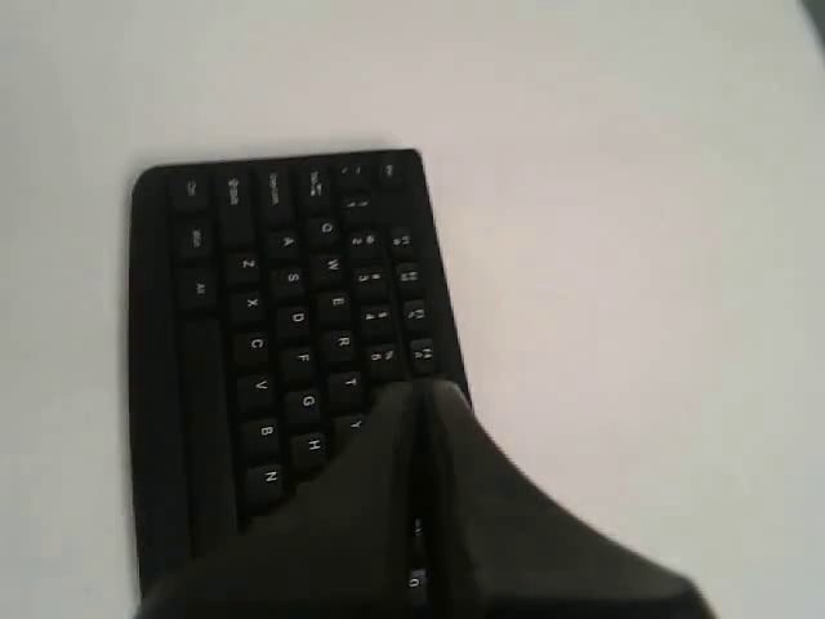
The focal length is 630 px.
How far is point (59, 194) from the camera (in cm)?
30.6
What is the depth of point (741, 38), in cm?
42.4
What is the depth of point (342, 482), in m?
0.080
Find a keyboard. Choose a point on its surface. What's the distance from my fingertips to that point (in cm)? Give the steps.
Where the fingertips would meet: pixel (419, 461), depth ~ 12.0 cm
Keyboard: pixel (288, 284), depth ~ 29.4 cm
Forward = object depth - fingertip depth = 29.4 - 12.0 = 17.4 cm
Right of the fingertips ~ -5.9 cm
Down from the fingertips ~ -3.3 cm
Straight-line distance = sqrt(forward**2 + right**2 + down**2) = sqrt(17.4**2 + (-5.9)**2 + (-3.3)**2) = 18.7 cm
